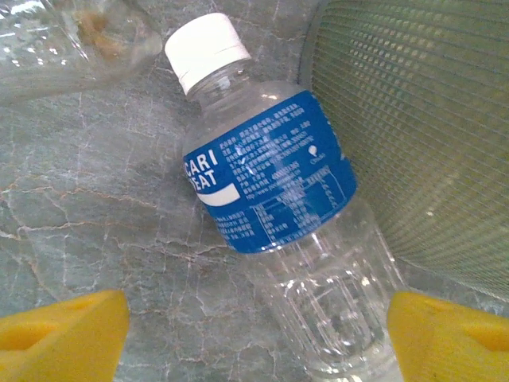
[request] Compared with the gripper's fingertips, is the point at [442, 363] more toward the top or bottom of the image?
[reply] Bottom
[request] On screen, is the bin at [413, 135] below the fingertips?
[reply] No
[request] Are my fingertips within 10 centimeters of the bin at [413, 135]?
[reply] Yes
